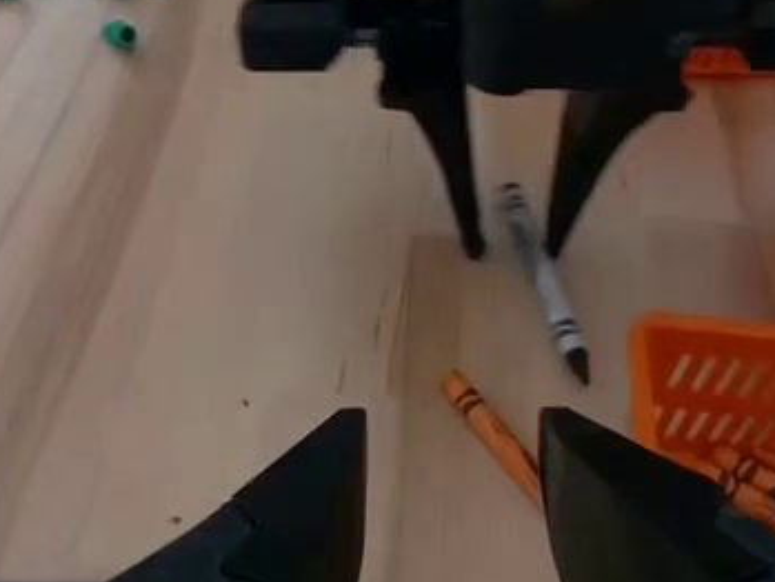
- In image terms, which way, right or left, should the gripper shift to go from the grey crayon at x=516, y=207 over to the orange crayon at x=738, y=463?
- right
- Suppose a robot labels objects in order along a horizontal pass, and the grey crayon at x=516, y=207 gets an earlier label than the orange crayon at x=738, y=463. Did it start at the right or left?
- left
